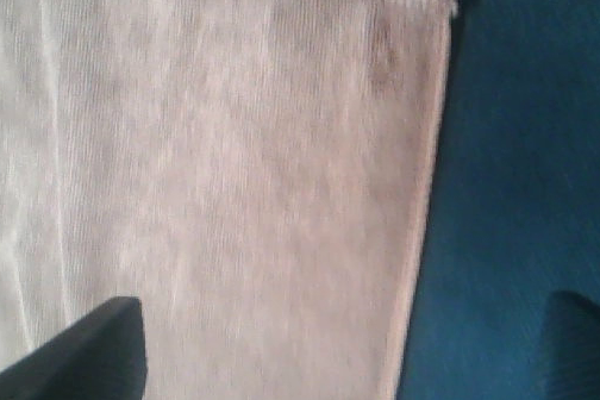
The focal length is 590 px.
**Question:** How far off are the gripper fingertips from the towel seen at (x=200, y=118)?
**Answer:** Roughly 122 millimeters

